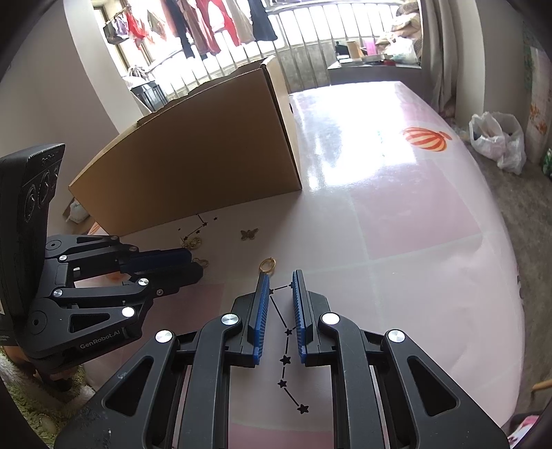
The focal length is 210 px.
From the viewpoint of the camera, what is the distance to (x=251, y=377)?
114 mm

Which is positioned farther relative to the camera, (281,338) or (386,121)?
(386,121)

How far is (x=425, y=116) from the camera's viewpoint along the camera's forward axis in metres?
0.25

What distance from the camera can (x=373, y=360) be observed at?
0.07 m

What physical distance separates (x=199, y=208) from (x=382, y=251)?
0.20m

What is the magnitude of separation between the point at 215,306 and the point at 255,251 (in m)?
0.06

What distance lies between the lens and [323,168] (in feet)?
0.75

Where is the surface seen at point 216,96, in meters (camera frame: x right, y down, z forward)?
(-0.049, -0.102, 0.136)

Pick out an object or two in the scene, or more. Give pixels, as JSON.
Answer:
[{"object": "gold ring", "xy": [267, 265]}]

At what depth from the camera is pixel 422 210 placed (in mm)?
154

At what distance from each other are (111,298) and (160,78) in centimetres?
278.1

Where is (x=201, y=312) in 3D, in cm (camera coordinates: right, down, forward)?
(-6.5, 6.9, 15.6)

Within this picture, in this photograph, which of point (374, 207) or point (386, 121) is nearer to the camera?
point (374, 207)

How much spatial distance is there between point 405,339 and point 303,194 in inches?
6.51

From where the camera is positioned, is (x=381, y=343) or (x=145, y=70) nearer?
(x=381, y=343)

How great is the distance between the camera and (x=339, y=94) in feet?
1.26

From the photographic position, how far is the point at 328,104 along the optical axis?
1.168 feet

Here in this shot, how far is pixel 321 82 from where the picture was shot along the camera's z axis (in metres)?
1.90
